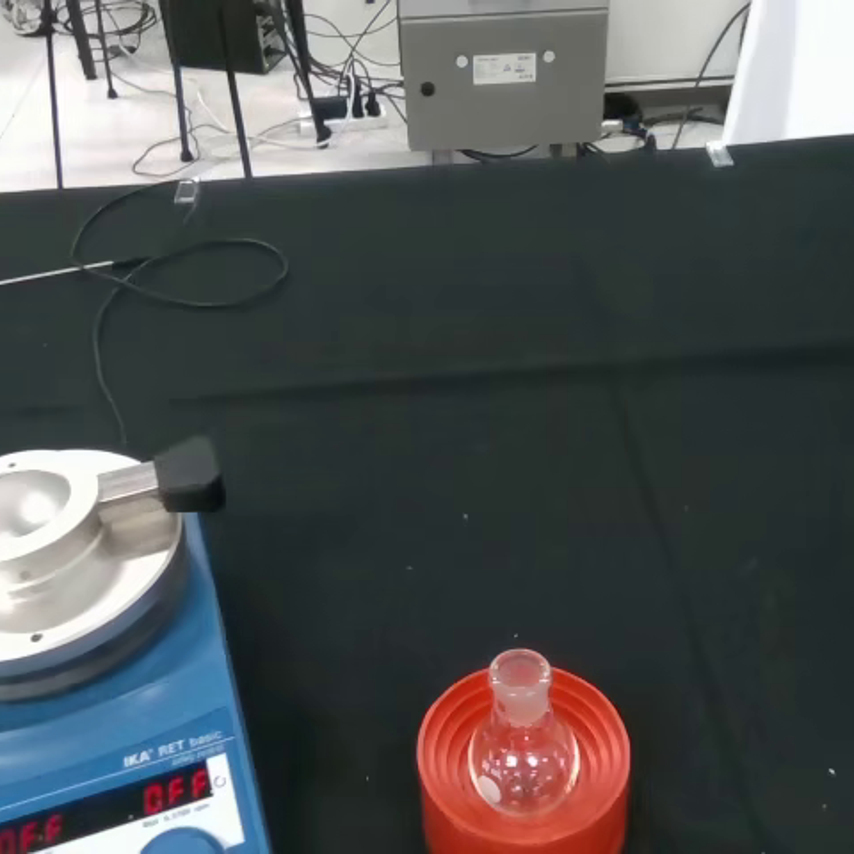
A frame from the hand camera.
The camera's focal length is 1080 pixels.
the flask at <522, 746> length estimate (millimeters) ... 70
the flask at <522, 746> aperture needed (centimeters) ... 4.3
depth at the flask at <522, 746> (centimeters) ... 46.8
